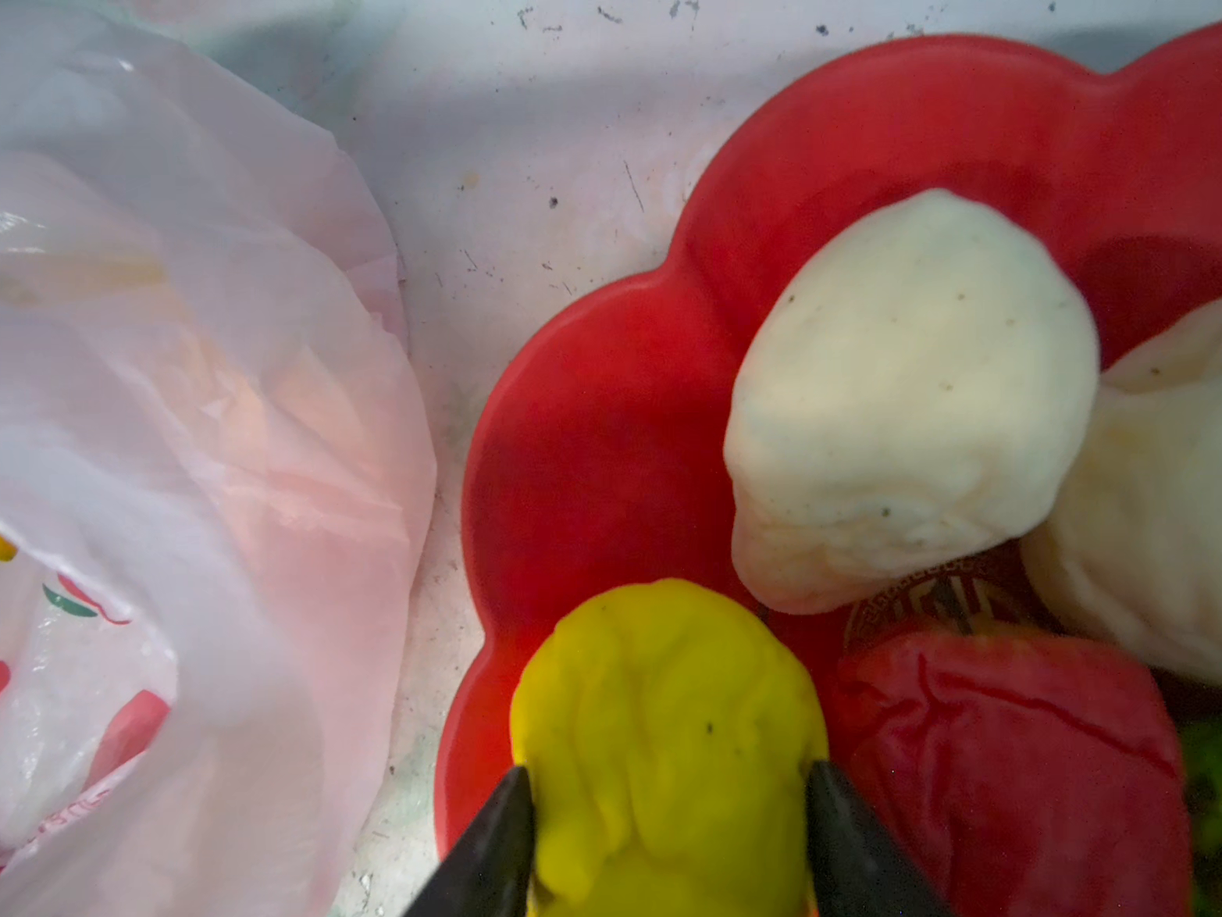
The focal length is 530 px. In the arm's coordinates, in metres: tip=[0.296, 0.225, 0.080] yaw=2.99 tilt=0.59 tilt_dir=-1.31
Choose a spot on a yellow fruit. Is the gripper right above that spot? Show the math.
Yellow fruit: pixel (668, 736)
Where the gripper would land: (656, 791)
Error right in the image ≈ 0.006 m
Error up in the image ≈ 0.014 m
Image right, in the arm's axes = (cos(yaw), sin(yaw)) = (cos(2.99), sin(2.99)) = (-0.989, 0.151)
Image up, in the arm's axes = (-sin(yaw), cos(yaw)) = (-0.151, -0.989)
Move = error right × image right + error up × image up = 0.006 × (-0.989, 0.151) + 0.014 × (-0.151, -0.989) = (-0.008, -0.013) m
Goal = tip + move = (0.296, 0.225) + (-0.008, -0.013) = (0.288, 0.212) m
Distance to move = √((-0.008)² + (-0.013)²) = 0.015 m
Lined up (within 0.02 m)? 0.015 < 0.02, so yes
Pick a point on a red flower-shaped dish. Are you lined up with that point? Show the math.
Red flower-shaped dish: pixel (1199, 173)
Where the gripper would land: (656, 791)
Error right in the image ≈ 0.103 m
Error up in the image ≈ 0.109 m
Image right, in the arm's axes = (cos(yaw), sin(yaw)) = (cos(2.99), sin(2.99)) = (-0.989, 0.151)
Image up, in the arm's axes = (-sin(yaw), cos(yaw)) = (-0.151, -0.989)
Move = error right × image right + error up × image up = 0.103 × (-0.989, 0.151) + 0.109 × (-0.151, -0.989) = (-0.118, -0.092) m
Goal = tip + move = (0.296, 0.225) + (-0.118, -0.092) = (0.178, 0.133) m
Distance to move = √((-0.118)² + (-0.092)²) = 0.150 m
Lined up (within 0.02 m)? 0.150 ≥ 0.02, so no
